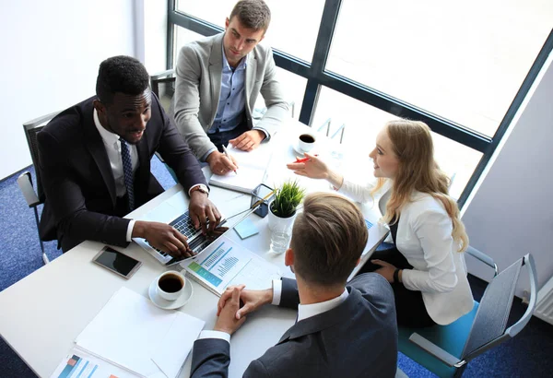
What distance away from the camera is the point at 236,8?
1.99m

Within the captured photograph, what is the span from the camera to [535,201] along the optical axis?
217 centimetres

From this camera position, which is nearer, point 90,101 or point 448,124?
point 90,101

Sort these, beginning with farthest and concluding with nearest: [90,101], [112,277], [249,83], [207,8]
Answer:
[207,8]
[249,83]
[90,101]
[112,277]

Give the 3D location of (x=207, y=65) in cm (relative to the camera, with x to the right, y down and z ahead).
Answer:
(-38, -68, 214)

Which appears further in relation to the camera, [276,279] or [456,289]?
[456,289]

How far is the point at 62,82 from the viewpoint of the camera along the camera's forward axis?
273 cm

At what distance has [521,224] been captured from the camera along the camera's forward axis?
2.26 metres

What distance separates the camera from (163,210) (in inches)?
60.6

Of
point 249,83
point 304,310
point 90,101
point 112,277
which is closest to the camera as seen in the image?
point 304,310

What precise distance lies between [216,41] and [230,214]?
1.09 meters

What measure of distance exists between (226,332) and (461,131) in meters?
1.95

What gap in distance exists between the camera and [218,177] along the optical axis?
1.77m

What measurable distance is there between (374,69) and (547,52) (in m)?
0.98

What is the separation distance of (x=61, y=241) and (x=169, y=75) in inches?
45.3

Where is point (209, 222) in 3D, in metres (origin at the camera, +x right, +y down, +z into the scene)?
(-0.26, 0.13, 1.48)

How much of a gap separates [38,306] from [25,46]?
1.96 metres

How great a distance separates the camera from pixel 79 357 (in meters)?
1.03

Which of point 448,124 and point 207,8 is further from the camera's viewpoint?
point 207,8

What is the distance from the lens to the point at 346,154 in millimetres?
2074

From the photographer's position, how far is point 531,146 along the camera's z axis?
2059mm

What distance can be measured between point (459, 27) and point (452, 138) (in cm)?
66

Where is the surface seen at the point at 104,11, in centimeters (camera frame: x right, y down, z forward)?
(-126, -130, 284)
